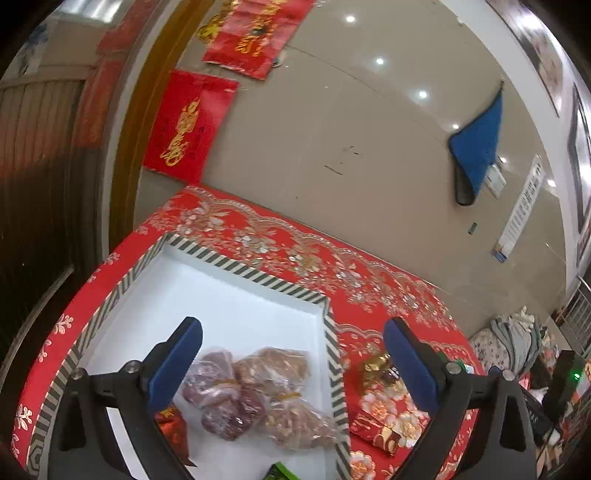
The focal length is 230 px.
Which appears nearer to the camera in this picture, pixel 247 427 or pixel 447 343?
pixel 247 427

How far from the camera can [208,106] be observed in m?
0.403

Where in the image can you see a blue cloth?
(477, 148)

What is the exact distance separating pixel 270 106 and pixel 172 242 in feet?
1.234

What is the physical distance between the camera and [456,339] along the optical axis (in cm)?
46.9

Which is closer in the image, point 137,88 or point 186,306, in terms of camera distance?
point 186,306

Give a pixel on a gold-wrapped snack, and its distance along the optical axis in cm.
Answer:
(377, 364), 24.3 cm

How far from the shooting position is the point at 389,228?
61.0 cm

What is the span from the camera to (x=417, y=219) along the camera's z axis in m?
0.599

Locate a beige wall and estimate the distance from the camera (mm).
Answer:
[369, 148], 491 mm

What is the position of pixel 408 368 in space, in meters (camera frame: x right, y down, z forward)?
(0.049, 0.049, 0.078)

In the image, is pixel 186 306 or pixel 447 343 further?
pixel 447 343

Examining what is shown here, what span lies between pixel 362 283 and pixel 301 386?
1.091ft

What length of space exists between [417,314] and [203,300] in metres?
0.478

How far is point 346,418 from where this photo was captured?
0.155m

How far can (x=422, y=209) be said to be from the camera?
58.4 cm

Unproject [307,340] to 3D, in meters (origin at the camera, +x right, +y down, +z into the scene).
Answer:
(0.019, 0.106, 0.264)

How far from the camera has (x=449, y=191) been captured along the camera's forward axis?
55.3cm

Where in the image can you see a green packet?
(283,473)

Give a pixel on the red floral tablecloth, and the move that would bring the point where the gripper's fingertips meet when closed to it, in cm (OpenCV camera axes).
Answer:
(281, 236), offset (-2.1, -7.0, 33.0)

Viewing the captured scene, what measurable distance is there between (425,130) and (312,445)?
0.673 meters

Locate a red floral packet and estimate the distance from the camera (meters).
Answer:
(374, 432), 0.176 meters

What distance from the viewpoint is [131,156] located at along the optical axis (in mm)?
400
